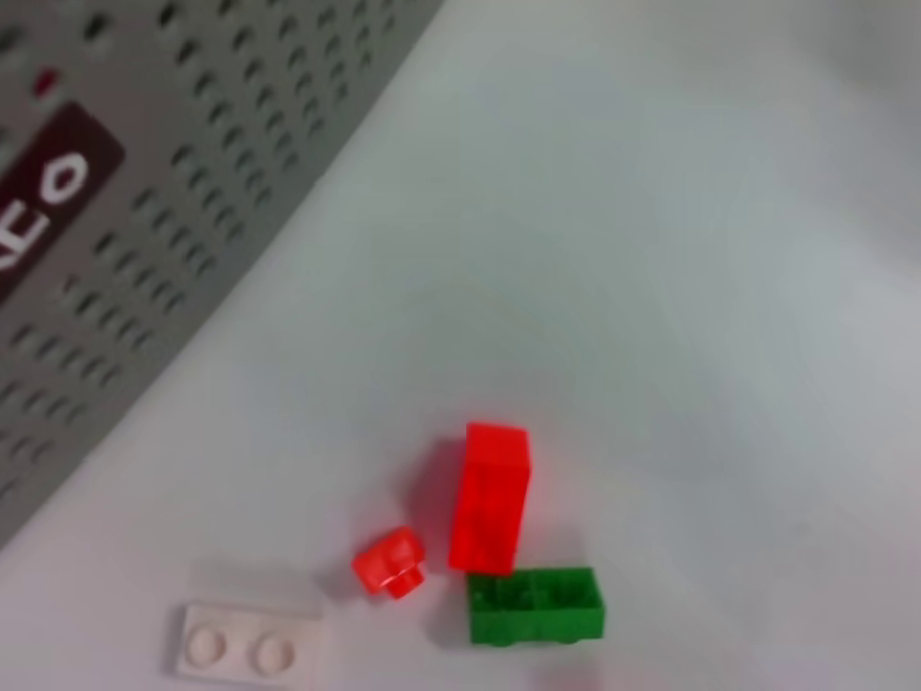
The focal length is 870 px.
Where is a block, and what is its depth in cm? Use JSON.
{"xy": [497, 464], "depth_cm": 20.3}
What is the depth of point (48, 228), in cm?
13.6
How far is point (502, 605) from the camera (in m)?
0.207
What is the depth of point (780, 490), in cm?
22.4
